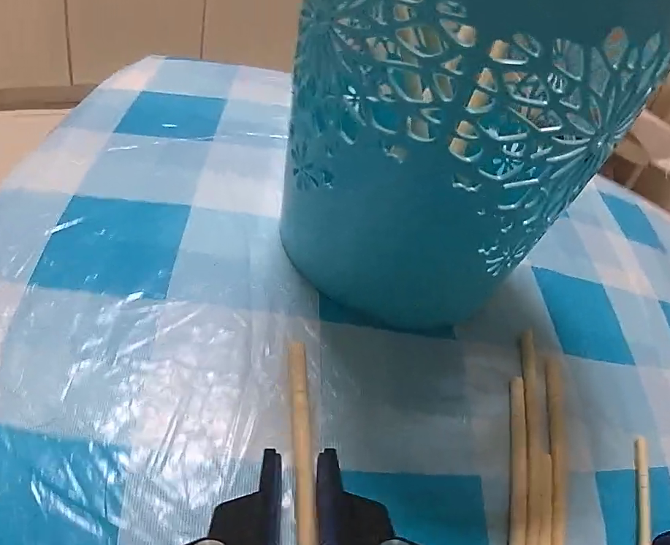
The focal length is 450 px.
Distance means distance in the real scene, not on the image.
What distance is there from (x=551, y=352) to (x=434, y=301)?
7.0 cm

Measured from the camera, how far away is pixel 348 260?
0.154m

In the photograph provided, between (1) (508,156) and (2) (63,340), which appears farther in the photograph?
(2) (63,340)

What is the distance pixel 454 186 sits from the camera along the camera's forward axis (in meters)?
0.118

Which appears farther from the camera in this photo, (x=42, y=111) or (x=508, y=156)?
(x=42, y=111)

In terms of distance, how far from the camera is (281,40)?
0.960m

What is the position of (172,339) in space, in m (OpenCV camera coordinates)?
(-0.055, 0.021, 0.144)

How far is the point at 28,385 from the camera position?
11.7 centimetres

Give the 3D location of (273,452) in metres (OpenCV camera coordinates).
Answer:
(-0.017, 0.052, 0.122)

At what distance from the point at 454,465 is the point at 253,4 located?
1.040 meters

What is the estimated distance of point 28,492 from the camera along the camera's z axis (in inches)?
3.72

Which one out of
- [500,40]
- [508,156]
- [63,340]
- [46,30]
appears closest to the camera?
[500,40]

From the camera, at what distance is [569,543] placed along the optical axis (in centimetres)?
12.3

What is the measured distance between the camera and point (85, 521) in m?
0.095

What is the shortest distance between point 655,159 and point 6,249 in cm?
104.3

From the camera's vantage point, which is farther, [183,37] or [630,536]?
[183,37]

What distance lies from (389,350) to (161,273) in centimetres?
9.0

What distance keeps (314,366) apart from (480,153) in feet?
0.286

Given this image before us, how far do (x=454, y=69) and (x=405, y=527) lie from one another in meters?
0.124

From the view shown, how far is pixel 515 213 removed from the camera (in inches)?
4.94

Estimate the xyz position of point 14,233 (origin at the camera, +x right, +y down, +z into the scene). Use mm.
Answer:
(-136, -23, 158)

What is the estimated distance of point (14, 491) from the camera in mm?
93

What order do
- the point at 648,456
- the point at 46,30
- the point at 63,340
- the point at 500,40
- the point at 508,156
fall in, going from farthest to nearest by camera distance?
the point at 46,30 → the point at 648,456 → the point at 63,340 → the point at 508,156 → the point at 500,40
